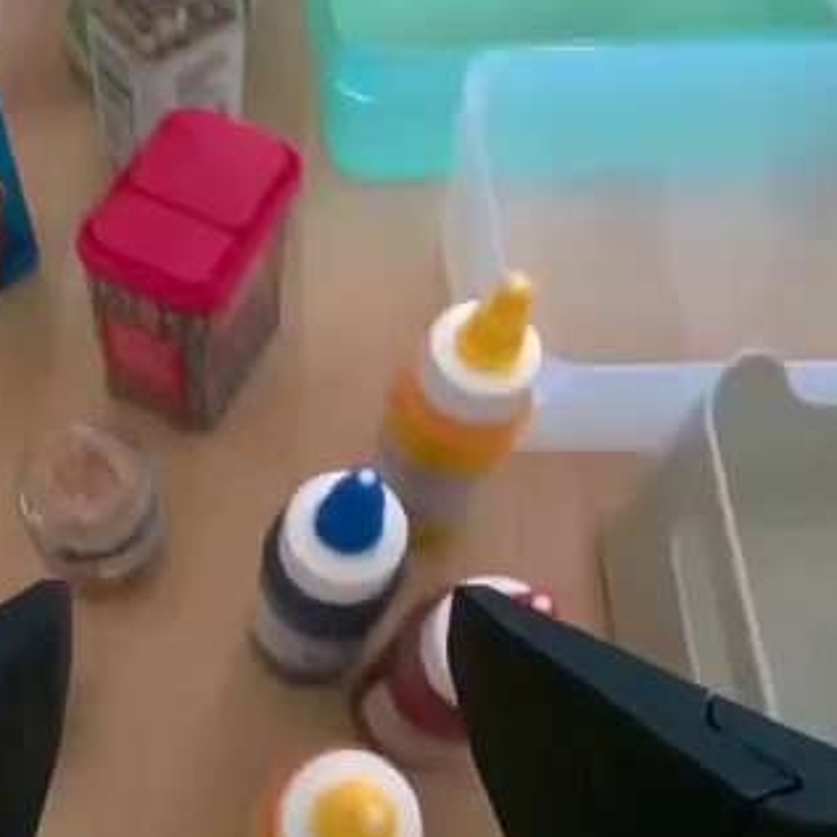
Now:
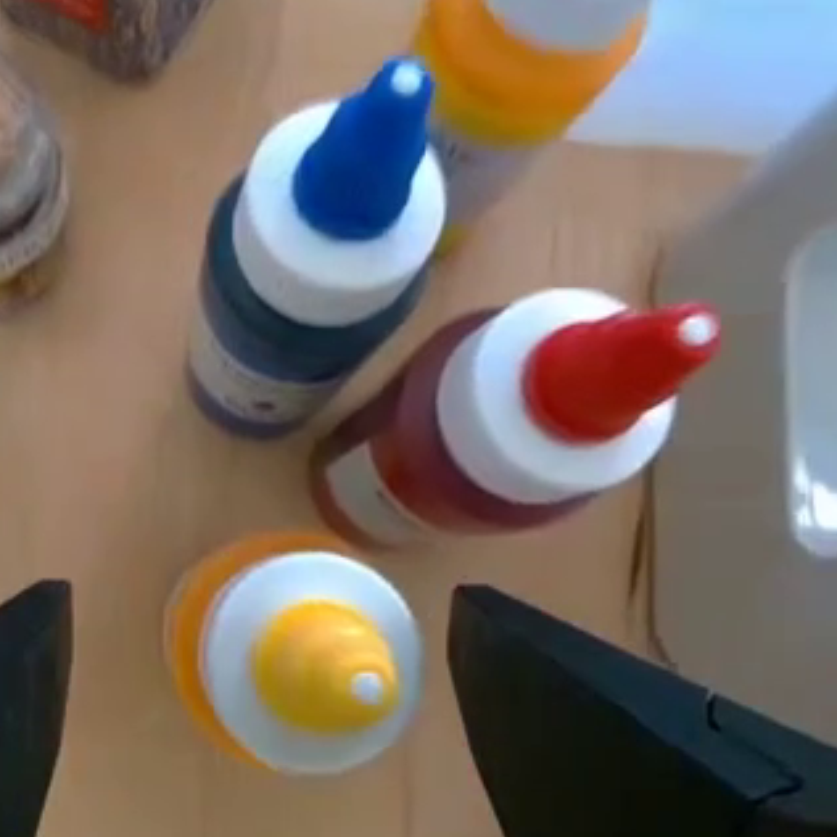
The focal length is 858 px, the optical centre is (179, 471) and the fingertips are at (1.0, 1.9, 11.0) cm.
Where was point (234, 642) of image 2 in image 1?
[298, 804]
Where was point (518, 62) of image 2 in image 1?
[452, 427]
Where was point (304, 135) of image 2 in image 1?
[317, 495]
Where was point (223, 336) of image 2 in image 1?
[277, 613]
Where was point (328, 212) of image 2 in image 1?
[335, 539]
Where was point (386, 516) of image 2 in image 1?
[405, 736]
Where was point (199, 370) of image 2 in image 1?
[260, 635]
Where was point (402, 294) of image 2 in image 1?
[392, 581]
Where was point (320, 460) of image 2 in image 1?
[357, 696]
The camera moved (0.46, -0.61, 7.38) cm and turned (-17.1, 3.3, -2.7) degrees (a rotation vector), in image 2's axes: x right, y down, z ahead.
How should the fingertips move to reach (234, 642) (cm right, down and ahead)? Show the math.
Match in image 1: (298, 804)
Lens distortion: small
Without the rotation = (298, 804) rotated by (17.1, -3.3, 2.7) degrees = (233, 535)
Shift in y = 535 - 642 = -107 px
Pixels from centre = 535 - 471 = 64 px
Depth = (focal length · move down - pixels from centre · move ahead) / shift = (858 · (-0.61) - 64 · 7.38) / (-107) = (-523.38 - 472.32) / (-107) = -995.7 / (-107) = 9.3 cm
Right of the camera = (x - centre x) · depth / focal length = (234 - 179) · 9.3 / 858 = 0.6 cm
Down from the camera = (y - centre y) · depth / focal length = (642 - 471) · 9.3 / 858 = 1.9 cm
From the fingertips = (right, down, depth) - fingertips = (0.6, 1.9, 9.3) - (1.0, 1.9, 11.0) = (-0.4, 0.0, -1.7) cm
Between the fingers? yes
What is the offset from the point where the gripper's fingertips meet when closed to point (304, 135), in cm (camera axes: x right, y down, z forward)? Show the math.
Match in image 1: (317, 495)
Lens distortion: small
Without the rotation = (317, 495) rotated by (17.1, -3.3, 2.7) degrees = (275, 240)
Shift in y = 240 - 135 = 105 px
Pixels from centre = 240 - 471 = -231 px
Depth = (focal length · move down - pixels from centre · move ahead) / shift = (858 · (-0.61) - (-231) · 7.38) / 105 = (-523.38 - (-1704.78)) / 105 = 1181.4 / 105 = 11.3 cm
Right of the camera = (x - centre x) · depth / focal length = (304 - 179) · 11.3 / 858 = 1.6 cm
Down from the camera = (y - centre y) · depth / focal length = (135 - 471) · 11.3 / 858 = -4.4 cm
From the fingertips = (right, down, depth) - fingertips = (1.6, -4.4, 11.3) - (1.0, 1.9, 11.0) = (0.6, -6.3, 0.3) cm
Between the fingers? no
